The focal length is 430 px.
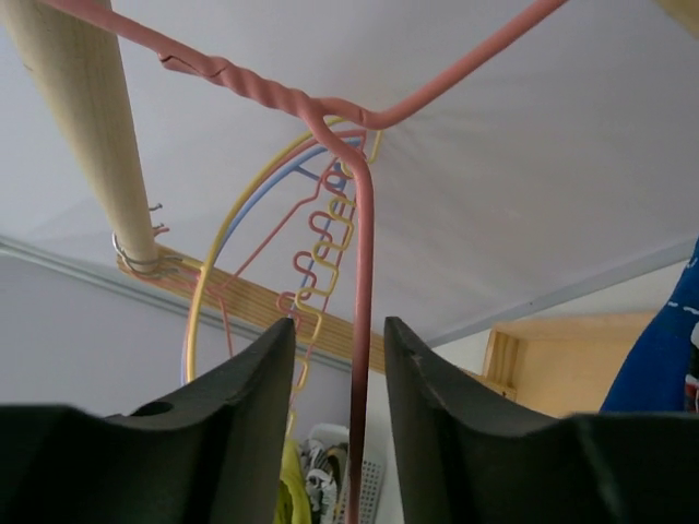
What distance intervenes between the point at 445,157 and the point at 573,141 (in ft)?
0.43

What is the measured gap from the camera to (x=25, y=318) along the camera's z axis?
3.045 feet

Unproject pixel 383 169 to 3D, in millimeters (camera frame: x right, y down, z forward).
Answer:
(42, -117, 524)

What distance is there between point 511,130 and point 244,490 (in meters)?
0.44

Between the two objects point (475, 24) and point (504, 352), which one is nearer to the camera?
point (475, 24)

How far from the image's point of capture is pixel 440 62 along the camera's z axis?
1.274 ft

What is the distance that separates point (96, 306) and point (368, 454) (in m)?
0.71

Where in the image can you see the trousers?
[666, 359]

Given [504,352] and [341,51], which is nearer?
[341,51]

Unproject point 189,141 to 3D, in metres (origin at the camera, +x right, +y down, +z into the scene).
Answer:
(-0.204, -0.159, 0.544)

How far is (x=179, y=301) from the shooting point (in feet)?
3.47

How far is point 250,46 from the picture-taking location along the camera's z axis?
0.41m

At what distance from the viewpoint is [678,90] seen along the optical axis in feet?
1.20

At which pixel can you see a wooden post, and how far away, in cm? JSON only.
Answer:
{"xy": [76, 110], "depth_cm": 14.5}

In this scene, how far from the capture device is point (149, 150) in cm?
57.6

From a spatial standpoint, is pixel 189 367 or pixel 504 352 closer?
pixel 189 367

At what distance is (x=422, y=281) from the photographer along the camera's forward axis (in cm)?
74.3

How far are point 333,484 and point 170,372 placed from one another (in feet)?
1.64

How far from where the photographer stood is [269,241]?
0.73 metres
